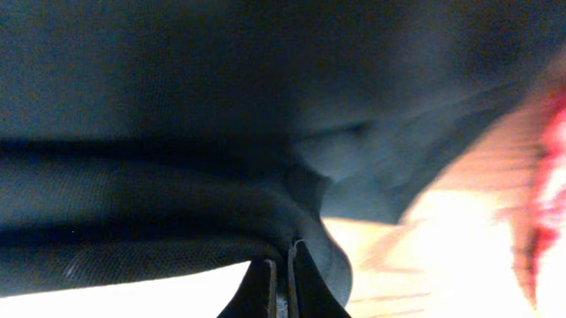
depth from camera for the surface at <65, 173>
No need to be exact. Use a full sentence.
From the lens, the surface at <65, 173> is about 131 mm away.

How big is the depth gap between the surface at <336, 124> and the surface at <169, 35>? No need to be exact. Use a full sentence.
The additional distance from the camera to the surface at <336, 124>, beyond the surface at <169, 35>, is 45 mm.

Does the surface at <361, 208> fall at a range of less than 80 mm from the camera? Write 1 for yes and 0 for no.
0

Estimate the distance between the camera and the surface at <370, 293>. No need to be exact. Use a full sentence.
From where the picture was taken, the surface at <370, 293> is about 210 mm away.

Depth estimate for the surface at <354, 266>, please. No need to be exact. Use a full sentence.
The camera is separated from the surface at <354, 266> by 199 mm.

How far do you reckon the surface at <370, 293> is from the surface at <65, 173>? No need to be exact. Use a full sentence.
The distance of the surface at <370, 293> from the surface at <65, 173> is about 205 mm.

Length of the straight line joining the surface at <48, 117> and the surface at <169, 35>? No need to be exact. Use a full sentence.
The real-world distance between the surface at <48, 117> and the surface at <169, 35> is approximately 64 mm.

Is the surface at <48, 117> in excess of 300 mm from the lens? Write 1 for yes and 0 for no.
0

